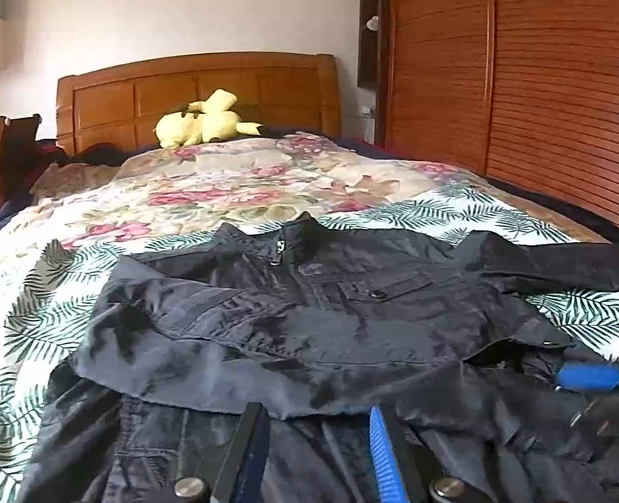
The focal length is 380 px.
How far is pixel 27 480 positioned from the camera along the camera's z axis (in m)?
0.162

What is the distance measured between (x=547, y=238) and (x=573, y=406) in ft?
1.580

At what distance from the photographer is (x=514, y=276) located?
453 millimetres

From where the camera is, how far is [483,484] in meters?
0.182

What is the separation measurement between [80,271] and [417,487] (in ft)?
2.036

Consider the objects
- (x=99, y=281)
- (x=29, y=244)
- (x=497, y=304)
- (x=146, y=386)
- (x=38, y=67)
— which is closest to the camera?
(x=146, y=386)

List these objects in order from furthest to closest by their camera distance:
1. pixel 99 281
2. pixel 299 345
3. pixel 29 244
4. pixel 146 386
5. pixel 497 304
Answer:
pixel 29 244 → pixel 99 281 → pixel 497 304 → pixel 299 345 → pixel 146 386

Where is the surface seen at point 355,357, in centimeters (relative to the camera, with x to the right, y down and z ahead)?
(4.2, 9.4, 33.2)

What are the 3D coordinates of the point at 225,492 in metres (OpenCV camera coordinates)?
(-0.019, 0.051, 0.070)

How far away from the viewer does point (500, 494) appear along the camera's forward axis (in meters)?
0.173

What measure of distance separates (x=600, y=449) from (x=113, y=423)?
14.59 inches

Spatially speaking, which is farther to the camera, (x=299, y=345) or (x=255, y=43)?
(x=255, y=43)

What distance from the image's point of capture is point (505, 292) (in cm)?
44.1

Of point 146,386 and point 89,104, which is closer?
point 146,386

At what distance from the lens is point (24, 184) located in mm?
1143

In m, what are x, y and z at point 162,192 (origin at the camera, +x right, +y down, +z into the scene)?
(-0.440, -0.189, 1.090)

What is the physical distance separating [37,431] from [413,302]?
0.409m

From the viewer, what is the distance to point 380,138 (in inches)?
70.89

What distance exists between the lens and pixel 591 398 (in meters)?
0.187

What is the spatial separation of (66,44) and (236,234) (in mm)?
1815

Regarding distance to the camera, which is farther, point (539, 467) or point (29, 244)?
point (29, 244)

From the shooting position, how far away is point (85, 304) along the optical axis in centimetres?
45.0

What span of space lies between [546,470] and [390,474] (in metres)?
0.199
